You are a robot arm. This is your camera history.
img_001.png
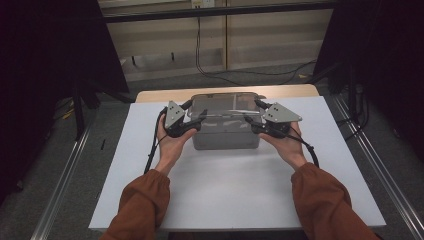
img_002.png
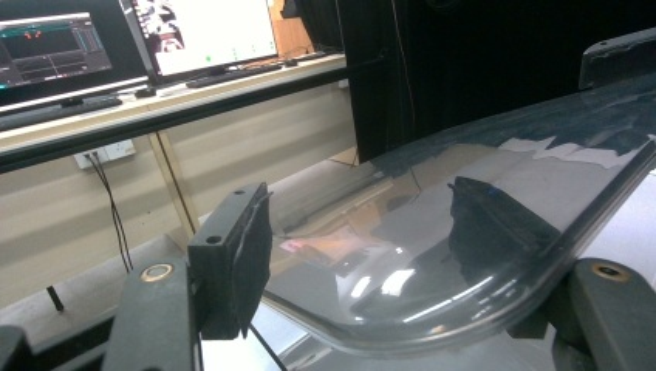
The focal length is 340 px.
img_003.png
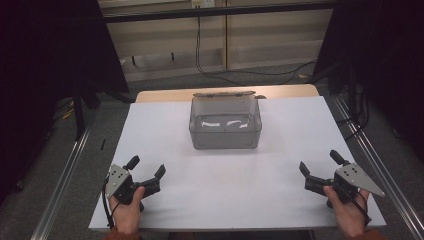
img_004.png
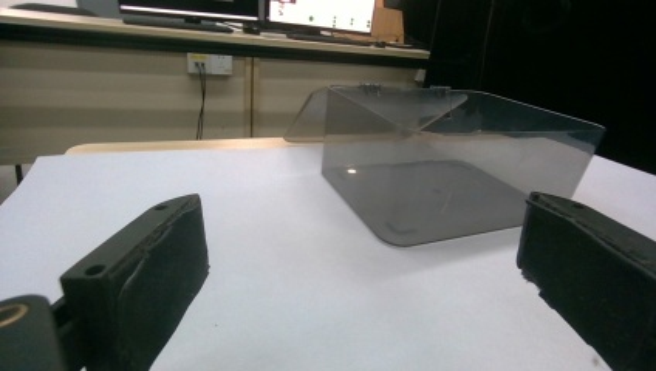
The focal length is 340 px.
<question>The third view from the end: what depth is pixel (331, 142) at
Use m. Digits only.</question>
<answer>1.77</answer>
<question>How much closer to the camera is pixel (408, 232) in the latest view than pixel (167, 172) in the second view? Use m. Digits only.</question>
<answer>1.01</answer>
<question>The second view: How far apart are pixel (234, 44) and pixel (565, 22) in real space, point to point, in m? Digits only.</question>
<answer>1.32</answer>
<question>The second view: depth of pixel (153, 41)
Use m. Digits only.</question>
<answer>1.41</answer>
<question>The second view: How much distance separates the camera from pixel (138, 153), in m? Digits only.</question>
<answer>1.19</answer>
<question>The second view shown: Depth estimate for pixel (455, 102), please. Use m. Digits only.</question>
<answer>1.39</answer>
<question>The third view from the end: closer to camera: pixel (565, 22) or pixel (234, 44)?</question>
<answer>pixel (565, 22)</answer>
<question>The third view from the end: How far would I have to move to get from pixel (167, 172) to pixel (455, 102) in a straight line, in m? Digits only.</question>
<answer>1.18</answer>
